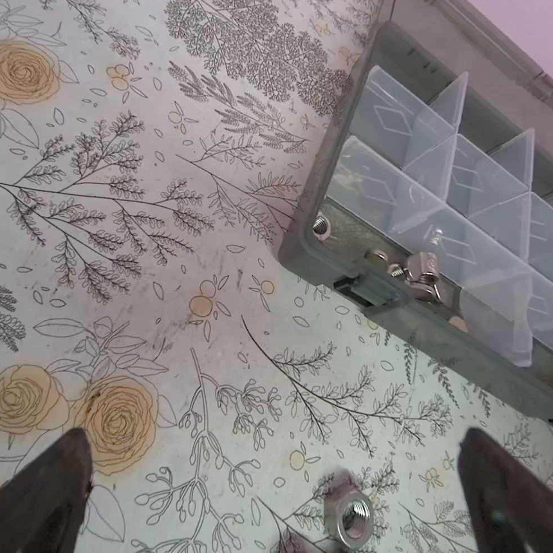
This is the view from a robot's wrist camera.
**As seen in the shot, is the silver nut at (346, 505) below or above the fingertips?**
Below.

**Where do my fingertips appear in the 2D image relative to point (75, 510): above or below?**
Above.

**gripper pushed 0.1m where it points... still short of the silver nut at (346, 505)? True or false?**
False.

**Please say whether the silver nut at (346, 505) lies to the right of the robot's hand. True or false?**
True.

